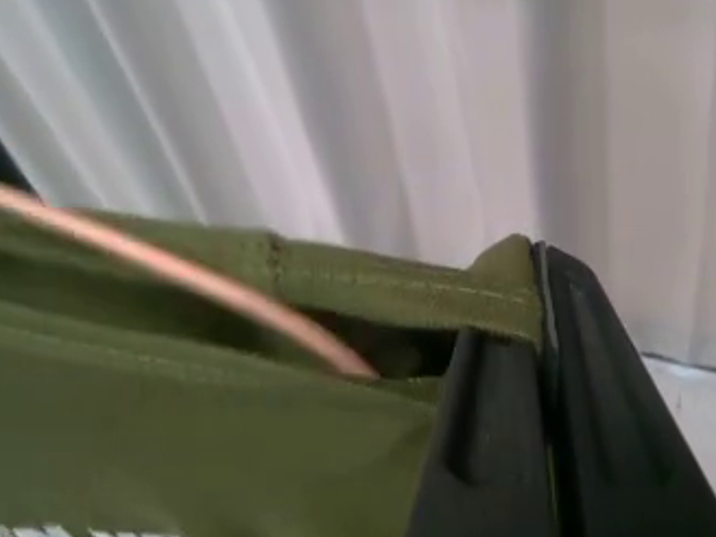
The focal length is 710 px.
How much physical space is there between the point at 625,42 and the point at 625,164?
0.686 ft

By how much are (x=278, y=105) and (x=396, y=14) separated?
1.236 ft

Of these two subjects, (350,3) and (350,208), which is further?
(350,208)

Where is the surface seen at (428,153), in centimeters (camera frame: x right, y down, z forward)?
(13.5, -21.4, 131.5)

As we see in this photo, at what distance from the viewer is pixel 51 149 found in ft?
5.92

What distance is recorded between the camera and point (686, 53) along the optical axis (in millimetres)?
900

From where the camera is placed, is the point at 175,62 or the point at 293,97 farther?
the point at 175,62

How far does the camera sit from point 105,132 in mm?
1628

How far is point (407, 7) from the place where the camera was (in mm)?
1111

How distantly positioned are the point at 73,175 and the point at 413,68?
40.12 inches

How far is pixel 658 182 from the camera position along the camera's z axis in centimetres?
106.2

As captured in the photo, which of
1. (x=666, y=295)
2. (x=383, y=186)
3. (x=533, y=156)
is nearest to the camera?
(x=533, y=156)

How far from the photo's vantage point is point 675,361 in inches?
51.37

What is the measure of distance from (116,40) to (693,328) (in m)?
1.20

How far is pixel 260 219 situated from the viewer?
5.599ft

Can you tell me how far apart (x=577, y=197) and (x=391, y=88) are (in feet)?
1.26

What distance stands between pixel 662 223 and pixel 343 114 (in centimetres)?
58.5

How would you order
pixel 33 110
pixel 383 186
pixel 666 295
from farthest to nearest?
pixel 33 110, pixel 383 186, pixel 666 295

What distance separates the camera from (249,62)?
4.593 feet

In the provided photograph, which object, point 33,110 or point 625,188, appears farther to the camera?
point 33,110

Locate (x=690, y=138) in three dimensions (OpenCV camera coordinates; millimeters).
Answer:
(488, -193, 979)

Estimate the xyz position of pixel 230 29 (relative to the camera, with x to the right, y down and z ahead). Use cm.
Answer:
(-22.9, -44.1, 135.9)

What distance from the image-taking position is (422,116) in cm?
126.2
